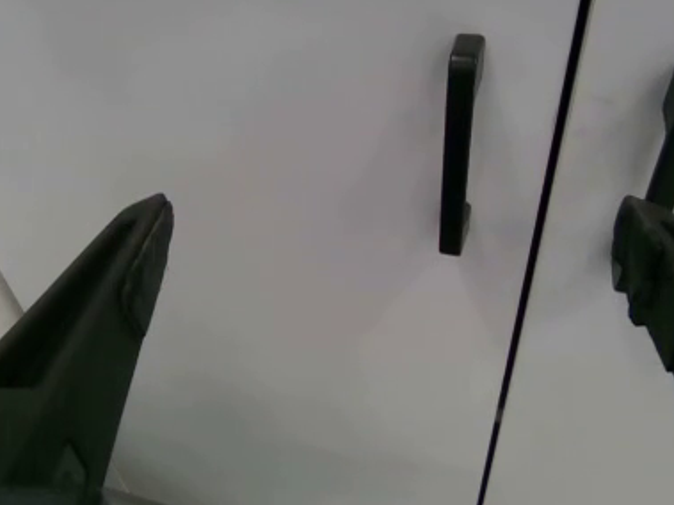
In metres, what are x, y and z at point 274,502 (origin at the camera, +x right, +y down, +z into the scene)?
(-0.062, 0.248, 0.586)

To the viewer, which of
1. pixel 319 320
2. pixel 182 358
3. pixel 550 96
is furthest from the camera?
pixel 182 358

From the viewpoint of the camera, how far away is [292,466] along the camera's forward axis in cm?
52.0

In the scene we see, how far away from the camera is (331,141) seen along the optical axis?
0.915 feet

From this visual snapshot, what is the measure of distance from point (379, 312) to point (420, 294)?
0.032 meters

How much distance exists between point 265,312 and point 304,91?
0.167 m

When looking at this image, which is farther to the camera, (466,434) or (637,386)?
(466,434)

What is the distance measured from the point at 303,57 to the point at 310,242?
110mm

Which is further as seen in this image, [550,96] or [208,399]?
[208,399]

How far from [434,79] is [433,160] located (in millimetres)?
41

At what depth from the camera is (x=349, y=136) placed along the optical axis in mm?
274

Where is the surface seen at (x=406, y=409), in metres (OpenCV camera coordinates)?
(0.049, 0.111, 0.410)

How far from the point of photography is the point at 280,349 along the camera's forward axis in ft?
1.330

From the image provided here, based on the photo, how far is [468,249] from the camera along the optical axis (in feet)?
0.979

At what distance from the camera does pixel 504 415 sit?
1.260 feet

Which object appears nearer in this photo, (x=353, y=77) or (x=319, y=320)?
(x=353, y=77)

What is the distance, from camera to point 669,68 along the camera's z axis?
0.212m

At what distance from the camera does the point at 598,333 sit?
31.3cm

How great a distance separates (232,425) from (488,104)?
0.369 m

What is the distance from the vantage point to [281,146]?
0.955 feet

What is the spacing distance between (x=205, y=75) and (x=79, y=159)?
4.58 inches

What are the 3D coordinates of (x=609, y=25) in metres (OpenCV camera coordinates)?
(0.102, -0.085, 0.208)

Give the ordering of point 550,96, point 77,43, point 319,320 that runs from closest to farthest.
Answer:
1. point 550,96
2. point 77,43
3. point 319,320
